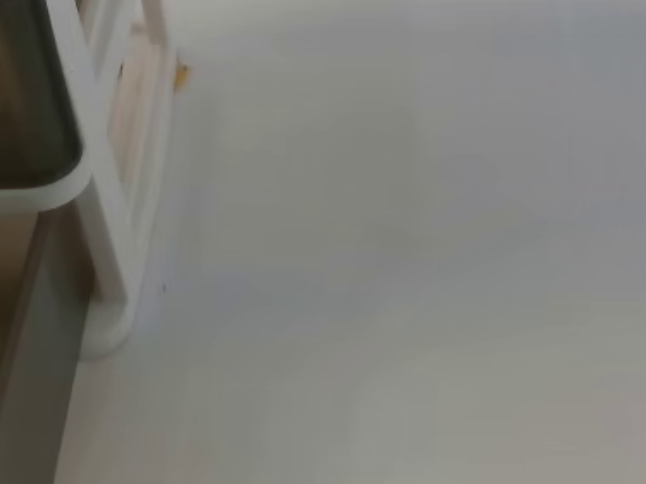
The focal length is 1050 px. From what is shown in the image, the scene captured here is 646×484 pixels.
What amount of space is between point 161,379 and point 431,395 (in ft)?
0.378

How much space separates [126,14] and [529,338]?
0.761ft

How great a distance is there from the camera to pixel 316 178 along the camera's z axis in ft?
1.730

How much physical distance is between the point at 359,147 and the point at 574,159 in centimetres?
11.0

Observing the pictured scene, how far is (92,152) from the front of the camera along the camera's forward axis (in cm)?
40.0

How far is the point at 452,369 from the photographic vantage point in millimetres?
451

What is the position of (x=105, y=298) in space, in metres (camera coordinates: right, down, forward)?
(-0.094, 0.025, 0.454)

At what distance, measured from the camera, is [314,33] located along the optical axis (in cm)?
60.4

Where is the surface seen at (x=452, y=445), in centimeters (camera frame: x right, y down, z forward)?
(5.3, 8.3, 42.7)

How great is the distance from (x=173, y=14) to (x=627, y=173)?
27.2 cm

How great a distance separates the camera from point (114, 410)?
437 mm

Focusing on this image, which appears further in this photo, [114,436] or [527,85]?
[527,85]

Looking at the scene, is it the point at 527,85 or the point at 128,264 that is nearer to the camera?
the point at 128,264

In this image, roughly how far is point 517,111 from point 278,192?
14.0 cm

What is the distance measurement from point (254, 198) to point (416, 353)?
4.69 inches

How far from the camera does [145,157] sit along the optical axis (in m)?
0.502

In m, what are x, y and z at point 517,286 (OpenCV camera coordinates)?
(0.090, 0.021, 0.482)

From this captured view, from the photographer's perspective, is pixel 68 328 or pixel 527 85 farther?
pixel 527 85

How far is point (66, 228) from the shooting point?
0.423 metres

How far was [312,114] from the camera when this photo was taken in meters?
0.558

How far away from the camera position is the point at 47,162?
38.6 cm
